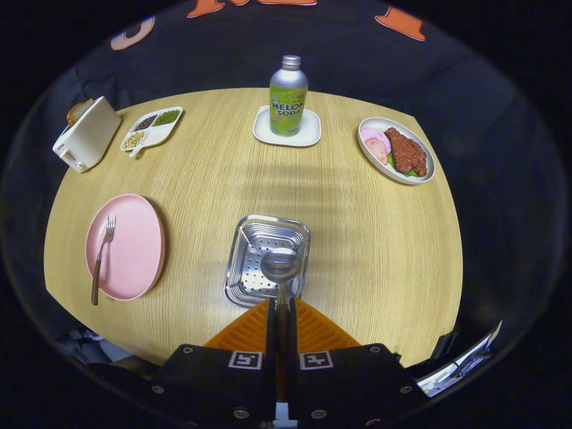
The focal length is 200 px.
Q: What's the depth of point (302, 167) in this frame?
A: about 34.2 cm
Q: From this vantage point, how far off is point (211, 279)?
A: about 25.9 cm
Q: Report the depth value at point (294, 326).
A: about 9.4 cm
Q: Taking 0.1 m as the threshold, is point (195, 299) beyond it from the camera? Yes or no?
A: yes
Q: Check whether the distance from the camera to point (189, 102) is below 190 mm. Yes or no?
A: no
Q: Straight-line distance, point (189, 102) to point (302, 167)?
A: about 42.5 cm
